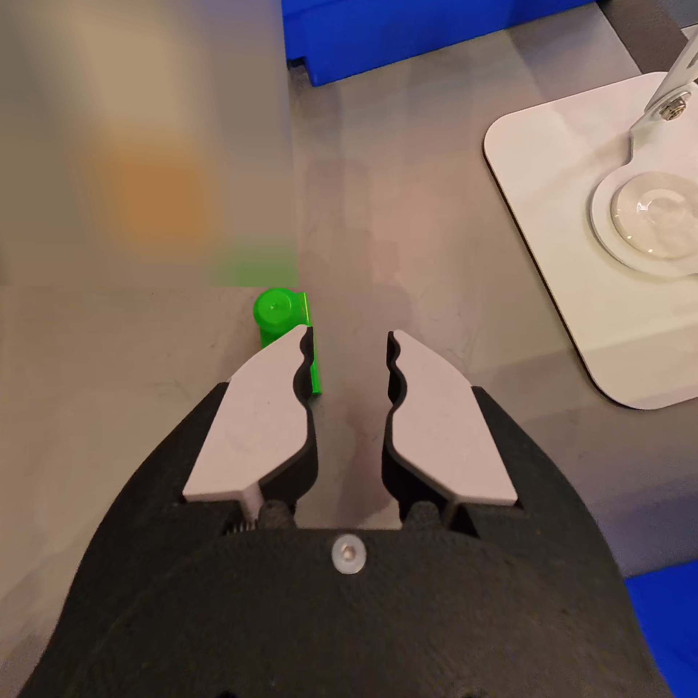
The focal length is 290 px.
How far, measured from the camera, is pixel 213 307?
0.669 feet

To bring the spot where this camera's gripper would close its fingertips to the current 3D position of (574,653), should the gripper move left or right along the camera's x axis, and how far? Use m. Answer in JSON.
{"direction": "right", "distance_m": 0.031}

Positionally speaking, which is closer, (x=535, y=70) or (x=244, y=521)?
(x=244, y=521)

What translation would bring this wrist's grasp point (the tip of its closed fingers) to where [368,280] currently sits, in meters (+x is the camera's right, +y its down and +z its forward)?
(0.013, -0.040, 0.058)

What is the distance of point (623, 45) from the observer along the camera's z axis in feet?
0.768

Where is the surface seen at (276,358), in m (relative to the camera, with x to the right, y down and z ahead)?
(-0.026, 0.004, 0.105)

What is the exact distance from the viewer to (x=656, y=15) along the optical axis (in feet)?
0.782

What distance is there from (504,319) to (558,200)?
9.6cm

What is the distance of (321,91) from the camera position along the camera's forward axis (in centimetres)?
23.8

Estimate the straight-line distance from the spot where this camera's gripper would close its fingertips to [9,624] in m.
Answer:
0.257

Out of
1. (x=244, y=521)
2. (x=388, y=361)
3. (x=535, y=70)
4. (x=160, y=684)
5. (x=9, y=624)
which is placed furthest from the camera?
(x=535, y=70)

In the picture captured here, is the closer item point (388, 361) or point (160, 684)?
point (160, 684)

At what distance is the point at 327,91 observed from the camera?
9.35 inches

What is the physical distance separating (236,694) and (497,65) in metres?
0.362

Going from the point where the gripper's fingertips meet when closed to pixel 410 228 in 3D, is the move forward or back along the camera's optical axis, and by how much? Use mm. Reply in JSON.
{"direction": "forward", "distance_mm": 65}

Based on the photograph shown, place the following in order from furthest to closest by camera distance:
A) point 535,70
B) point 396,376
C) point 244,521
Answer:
point 535,70, point 396,376, point 244,521

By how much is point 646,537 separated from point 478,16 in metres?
0.372

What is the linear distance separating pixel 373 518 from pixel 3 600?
22.1 centimetres

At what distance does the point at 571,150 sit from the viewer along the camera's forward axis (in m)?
0.213

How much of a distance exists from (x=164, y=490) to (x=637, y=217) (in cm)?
28.6

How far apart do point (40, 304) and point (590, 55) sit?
0.460 meters

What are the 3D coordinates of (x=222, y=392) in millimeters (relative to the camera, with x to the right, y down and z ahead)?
(-39, 13, 90)

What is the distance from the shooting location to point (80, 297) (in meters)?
0.209

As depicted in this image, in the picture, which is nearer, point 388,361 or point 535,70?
point 388,361

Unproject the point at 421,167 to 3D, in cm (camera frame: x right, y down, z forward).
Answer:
(5.4, -13.7, 22.0)

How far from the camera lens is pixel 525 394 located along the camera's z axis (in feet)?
0.601

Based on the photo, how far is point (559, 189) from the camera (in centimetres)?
20.7
